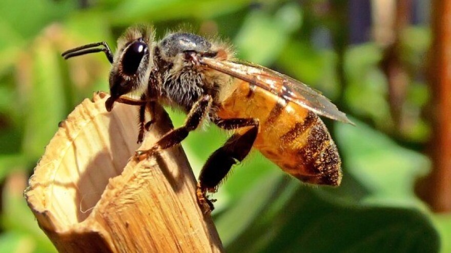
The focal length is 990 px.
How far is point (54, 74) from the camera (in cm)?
6.9
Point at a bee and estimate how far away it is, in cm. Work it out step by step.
Pixel: (222, 105)
Edge pixels: (68, 50), (341, 162)
Apparent span = sqrt((341 - 68)^2 + (162 - 50)^2) = 295 px
True span: about 1.4 cm
Depth = focal length * true span / apparent span = 990 * 1.4 / 295 = 4.7 cm
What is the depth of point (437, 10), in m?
0.060
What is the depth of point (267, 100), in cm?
4.9
